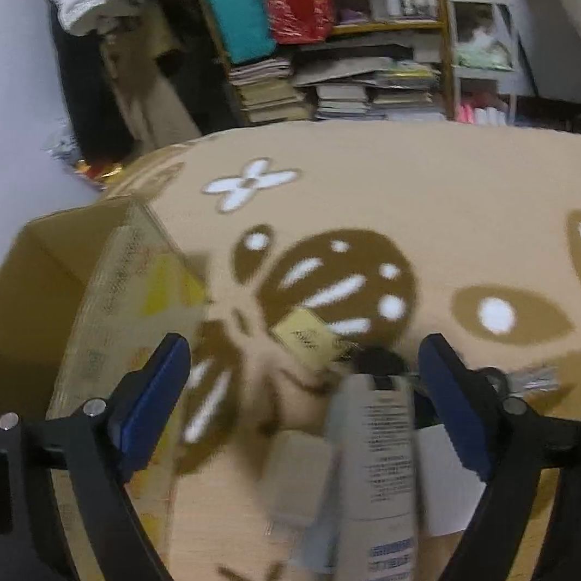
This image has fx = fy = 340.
How wide is the small yellow card at (303,334) where the fingers would close on it? Roughly is fine.
30 millimetres
Work out how far the small yellow card at (303,334) is from the camera's viewpoint. Roughly is fine.
225 millimetres
